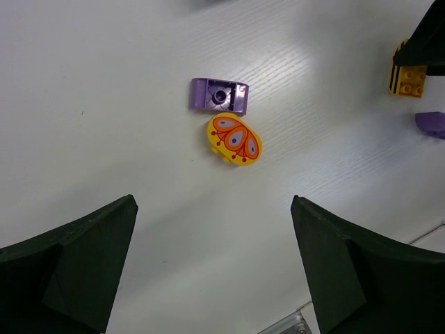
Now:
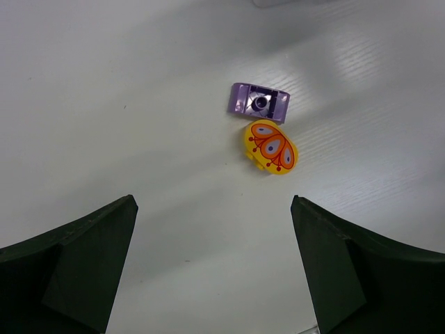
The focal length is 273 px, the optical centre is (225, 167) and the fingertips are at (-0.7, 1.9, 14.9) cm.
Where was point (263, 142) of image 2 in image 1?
[226, 135]
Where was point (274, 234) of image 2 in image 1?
[255, 232]
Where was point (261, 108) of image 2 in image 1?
[222, 102]
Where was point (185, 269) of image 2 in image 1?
[173, 276]
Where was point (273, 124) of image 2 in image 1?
[234, 116]
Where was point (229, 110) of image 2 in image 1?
[190, 106]
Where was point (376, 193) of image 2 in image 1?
[342, 174]
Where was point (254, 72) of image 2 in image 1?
[210, 67]
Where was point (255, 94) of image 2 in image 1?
[214, 88]
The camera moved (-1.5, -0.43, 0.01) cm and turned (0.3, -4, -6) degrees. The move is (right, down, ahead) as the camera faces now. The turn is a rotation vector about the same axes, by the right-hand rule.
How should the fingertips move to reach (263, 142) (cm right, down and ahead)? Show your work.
Match in image 1: (226, 135)
Lens distortion: small
With the camera's turn undone = (226, 135) rotated by (-0.3, 4, 6) degrees = (248, 138)
Shift in x = 248 - 263 = -15 px
Pixels from centre = 248 - 225 = 23 px
Depth = (focal length · move right - pixels from centre · move ahead) / shift = (273 · (-1.5) - 23 · 0.01) / (-15) = (-409.5 - 0.23) / (-15) = -409.73 / (-15) = 27.3 cm
Right of the camera = (x - centre x) · depth / focal length = (263 - 225) · 27.3 / 273 = 3.8 cm
Down from the camera = (y - centre y) · depth / focal length = (142 - 167) · 27.3 / 273 = -2.5 cm
Offset = (right, down, depth) - fingertips = (3.8, -2.5, 27.3) - (-0.7, 1.9, 14.9) = (4.5, -4.4, 12.4) cm
Between the fingers? no
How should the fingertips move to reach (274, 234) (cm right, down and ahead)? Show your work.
Match in image 1: (255, 232)
Lens distortion: small
With the camera's turn undone = (255, 232) rotated by (-0.3, 4, 6) degrees = (267, 238)
Shift in x = 267 - 274 = -7 px, too small to triangulate
Estimated depth ≈ 32.2 cm
Right of the camera ≈ 5.9 cm
Down from the camera ≈ 8.0 cm
Offset = (right, down, depth) - fingertips = (5.9, 8.0, 32.2) - (-0.7, 1.9, 14.9) = (6.6, 6.1, 17.3) cm
Between the fingers? no
